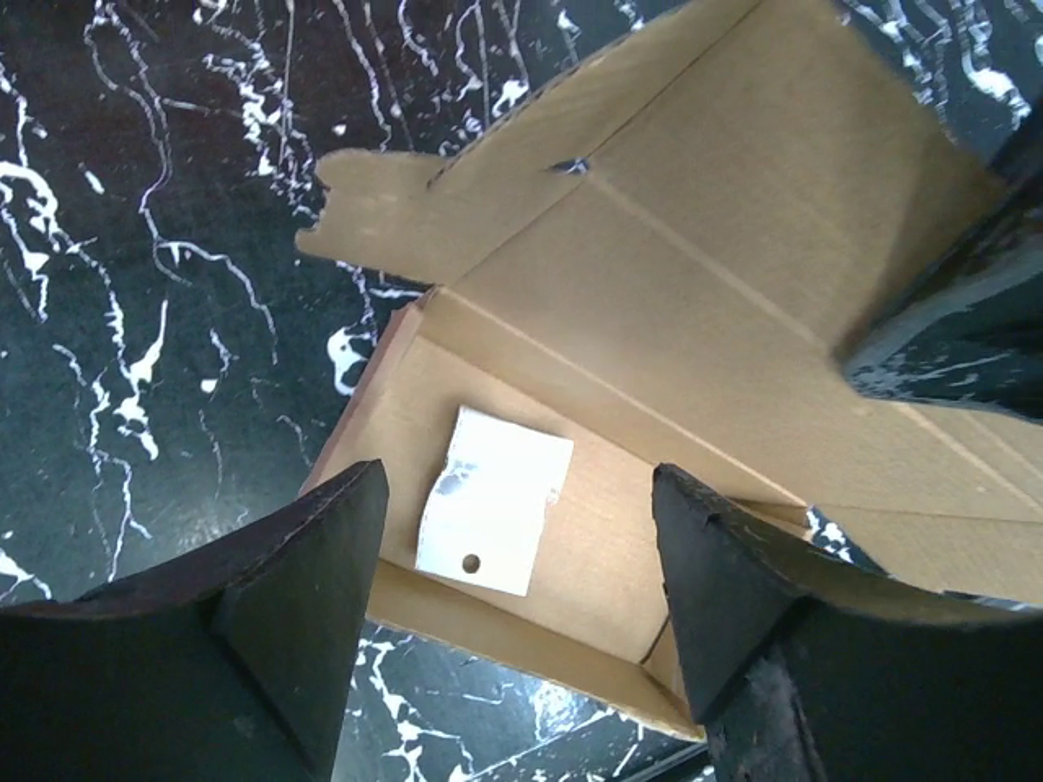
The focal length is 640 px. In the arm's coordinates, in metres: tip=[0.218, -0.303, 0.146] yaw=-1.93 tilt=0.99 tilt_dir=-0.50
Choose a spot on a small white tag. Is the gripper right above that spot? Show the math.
Small white tag: pixel (497, 484)
Where the gripper would land: (459, 471)
Error right in the image ≈ 0.016 m
Error up in the image ≈ -0.005 m
Image right, in the arm's axes = (cos(yaw), sin(yaw)) = (cos(-1.93), sin(-1.93)) = (-0.352, -0.936)
Image up, in the arm's axes = (-sin(yaw), cos(yaw)) = (0.936, -0.352)
Move = error right × image right + error up × image up = 0.016 × (-0.352, -0.936) + (-0.005) × (0.936, -0.352) = (-0.010, -0.013) m
Goal = tip + move = (0.218, -0.303) + (-0.010, -0.013) = (0.208, -0.316) m
Length of the move = √((-0.010)² + (-0.013)²) = 0.016 m
Lined up (within 0.02 m)? 0.016 < 0.02, so yes
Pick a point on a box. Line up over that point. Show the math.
Box: pixel (654, 305)
Where the gripper would land: (459, 471)
Error right in the image ≈ 0.033 m
Error up in the image ≈ 0.042 m
Image right, in the arm's axes = (cos(yaw), sin(yaw)) = (cos(-1.93), sin(-1.93)) = (-0.352, -0.936)
Image up, in the arm's axes = (-sin(yaw), cos(yaw)) = (0.936, -0.352)
Move = error right × image right + error up × image up = 0.033 × (-0.352, -0.936) + 0.042 × (0.936, -0.352) = (0.028, -0.046) m
Goal = tip + move = (0.218, -0.303) + (0.028, -0.046) = (0.246, -0.349) m
Length of the move = √(0.028² + (-0.046)²) = 0.054 m
Lined up already (within 0.02 m)? 0.054 ≥ 0.02, so no
